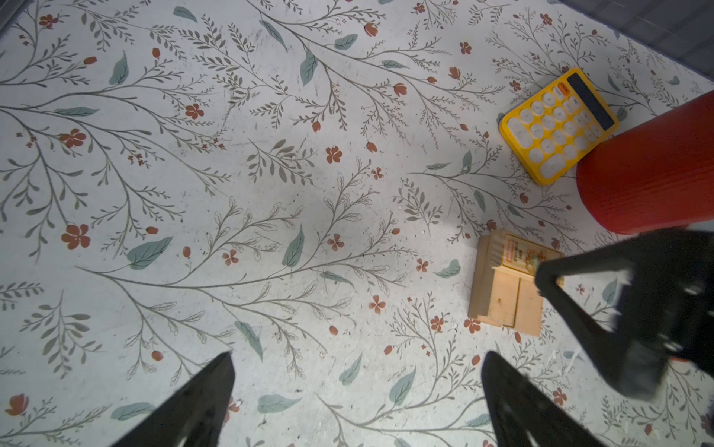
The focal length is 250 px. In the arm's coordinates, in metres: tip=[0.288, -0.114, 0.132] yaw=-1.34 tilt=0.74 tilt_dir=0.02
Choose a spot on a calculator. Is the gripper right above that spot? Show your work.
Calculator: pixel (563, 121)
Spot straight below the gripper: (327, 328)
Error right in the picture: about 0.266 m
Error up in the picture: about 0.204 m
Picture right, in the arm's axes = (cos(yaw), sin(yaw)) = (cos(-1.34), sin(-1.34)) = (0.229, -0.973)
Picture up, in the arm's axes = (-sin(yaw), cos(yaw)) = (0.973, 0.229)
Move = error right * picture right + error up * picture up = 0.266 * (0.229, -0.973) + 0.204 * (0.973, 0.229) = (0.259, -0.212) m
New position = tip + move = (0.288, -0.114) + (0.259, -0.212) = (0.547, -0.326) m
Distance to move = sqrt(0.259^2 + (-0.212)^2) = 0.335 m
Lined up (within 0.02 m)? 0.335 >= 0.02, so no
